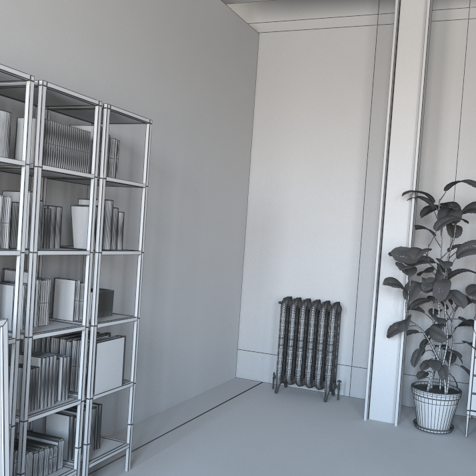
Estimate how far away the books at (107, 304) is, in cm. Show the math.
Opposite edges: (106, 288), (106, 316)
Actual size ≈ 17.6 cm
Size in pixels = 316 - 288 = 28 px
Focal length ≈ 590 px
Distance = focal length * actual size / size in pixels = 590 * 17.6 / 28 = 370.9 cm
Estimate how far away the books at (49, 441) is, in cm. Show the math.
Opposite edges: (28, 431), (61, 468)
Actual size ≈ 28.4 cm
Size in pixels = sqrt((61 - 28)^2 + (468 - 431)^2) = 50 px
Distance = focal length * actual size / size in pixels = 590 * 28.4 / 50 = 335.1 cm
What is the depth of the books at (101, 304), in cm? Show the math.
Opposite edges: (100, 288), (100, 318)
Actual size ≈ 18.5 cm
Size in pixels = 318 - 288 = 30 px
Distance = focal length * actual size / size in pixels = 590 * 18.5 / 30 = 363.8 cm
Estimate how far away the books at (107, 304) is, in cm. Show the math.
Opposite edges: (106, 288), (105, 317)
Actual size ≈ 17.9 cm
Size in pixels = sqrt((106 - 105)^2 + (317 - 288)^2) = 29 px
Distance = focal length * actual size / size in pixels = 590 * 17.9 / 29 = 364.2 cm
